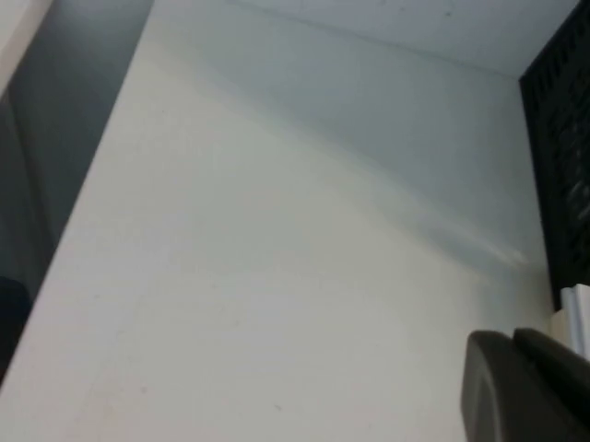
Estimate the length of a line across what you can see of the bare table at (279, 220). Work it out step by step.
Real size ≈ 38.6 cm
Edge pixels: (70, 220), (539, 220)
Size in the image = 539 − 70 = 469 px
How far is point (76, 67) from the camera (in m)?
0.640
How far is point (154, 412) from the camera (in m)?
0.329
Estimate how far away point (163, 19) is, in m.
0.528
